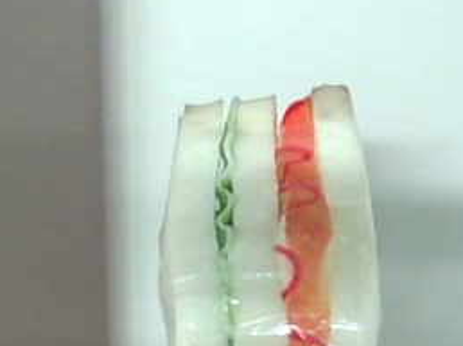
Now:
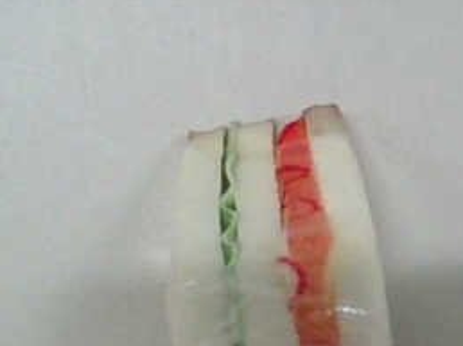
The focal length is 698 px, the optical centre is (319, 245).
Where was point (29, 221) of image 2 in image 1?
[384, 82]
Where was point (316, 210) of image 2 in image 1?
moved
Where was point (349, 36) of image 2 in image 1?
out of view
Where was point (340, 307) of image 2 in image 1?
moved
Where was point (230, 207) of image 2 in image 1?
moved
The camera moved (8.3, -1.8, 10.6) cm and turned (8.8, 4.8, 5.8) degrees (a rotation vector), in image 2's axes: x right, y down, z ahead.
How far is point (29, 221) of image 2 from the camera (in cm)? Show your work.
Same point in image 1: (384, 82)
Lens distortion: small
Corrected for the turn = (384, 82) rotated by (-8.8, -4.8, -5.8) degrees = (313, 190)
Parallax in x = 313 - 29 = 284 px
Pixels from centre = 313 - 319 = -6 px
Depth = (focal length * move right - pixels from centre * move ahead) / parallax = (698 * 8.3 - (-6) * 10.6) / 284 = (5793.4 - (-63.6)) / 284 = 5857 / 284 = 20.6 cm
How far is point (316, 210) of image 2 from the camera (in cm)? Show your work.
Same point in image 1: it moved, so can't triangulate
Depth: about 16.8 cm
